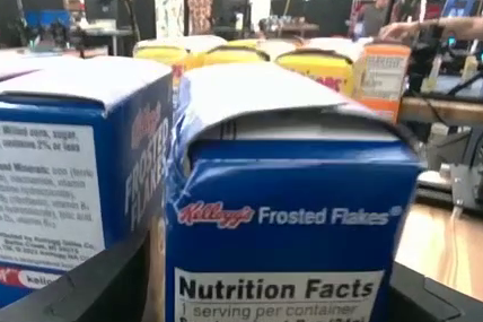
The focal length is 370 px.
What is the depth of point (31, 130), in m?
0.087
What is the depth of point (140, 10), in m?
5.064
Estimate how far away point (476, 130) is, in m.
1.445
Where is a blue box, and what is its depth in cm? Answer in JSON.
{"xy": [293, 170], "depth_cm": 5.5}
